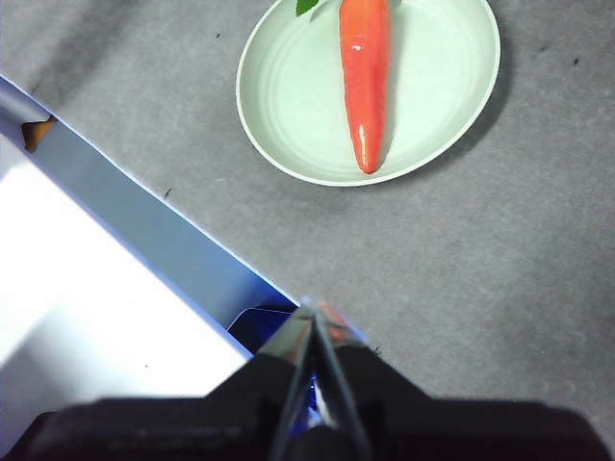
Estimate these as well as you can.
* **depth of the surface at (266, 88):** 0.364 metres
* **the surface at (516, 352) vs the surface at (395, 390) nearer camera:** the surface at (395, 390)
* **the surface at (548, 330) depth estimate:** 0.261 metres
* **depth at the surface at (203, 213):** 0.355 metres
